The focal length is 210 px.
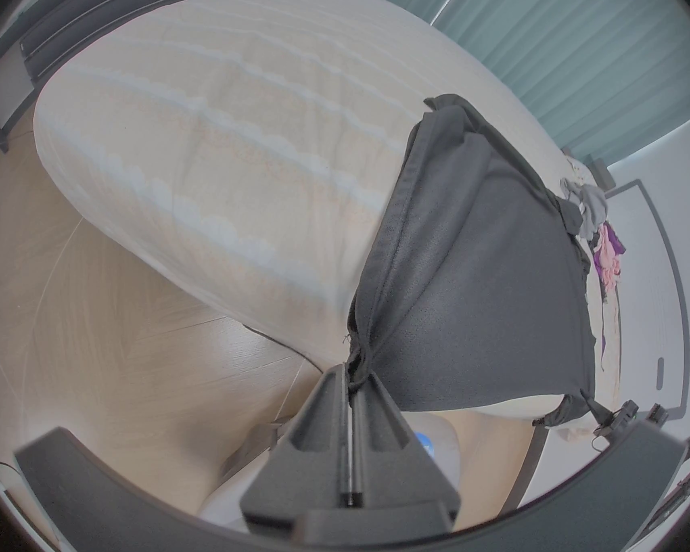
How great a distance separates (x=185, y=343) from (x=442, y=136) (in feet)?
2.028

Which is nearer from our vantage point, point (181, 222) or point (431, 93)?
point (181, 222)

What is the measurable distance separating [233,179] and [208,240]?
0.138 feet

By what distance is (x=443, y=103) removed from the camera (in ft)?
0.701

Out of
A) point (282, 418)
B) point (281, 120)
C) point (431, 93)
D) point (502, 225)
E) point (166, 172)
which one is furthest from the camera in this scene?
point (282, 418)

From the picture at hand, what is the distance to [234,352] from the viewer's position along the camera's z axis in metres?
0.455

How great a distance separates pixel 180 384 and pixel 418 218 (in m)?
0.582

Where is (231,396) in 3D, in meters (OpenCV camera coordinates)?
(-0.268, 0.286, 0.424)

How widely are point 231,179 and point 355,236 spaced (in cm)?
9.0

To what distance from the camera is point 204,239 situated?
11.4 centimetres

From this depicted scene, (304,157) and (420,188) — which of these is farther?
(420,188)

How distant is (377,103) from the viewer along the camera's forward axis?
0.594 feet

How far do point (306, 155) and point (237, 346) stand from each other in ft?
1.557

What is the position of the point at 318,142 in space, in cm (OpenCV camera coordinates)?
(-2.1, -10.3, 14.3)

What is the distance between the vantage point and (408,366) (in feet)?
0.512

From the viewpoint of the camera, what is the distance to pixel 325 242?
131 mm

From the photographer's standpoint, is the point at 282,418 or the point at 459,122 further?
the point at 282,418

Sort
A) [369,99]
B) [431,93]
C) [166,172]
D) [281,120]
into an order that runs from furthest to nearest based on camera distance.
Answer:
[431,93], [369,99], [281,120], [166,172]

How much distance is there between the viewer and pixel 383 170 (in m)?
0.159

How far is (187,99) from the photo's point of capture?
0.109 m

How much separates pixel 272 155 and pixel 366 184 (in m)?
0.072

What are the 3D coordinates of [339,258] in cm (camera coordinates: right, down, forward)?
(-0.3, -1.1, 13.2)

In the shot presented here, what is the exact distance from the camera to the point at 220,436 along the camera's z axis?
1.267 ft
